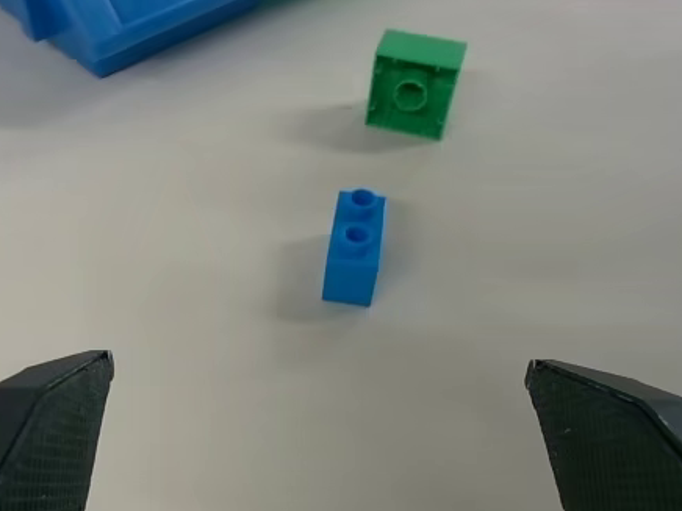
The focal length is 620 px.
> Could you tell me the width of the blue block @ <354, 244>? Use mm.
Approx. 16 millimeters.
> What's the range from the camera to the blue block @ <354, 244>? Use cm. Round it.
Approx. 18 centimeters.
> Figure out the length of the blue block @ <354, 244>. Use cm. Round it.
Approx. 4 centimeters.
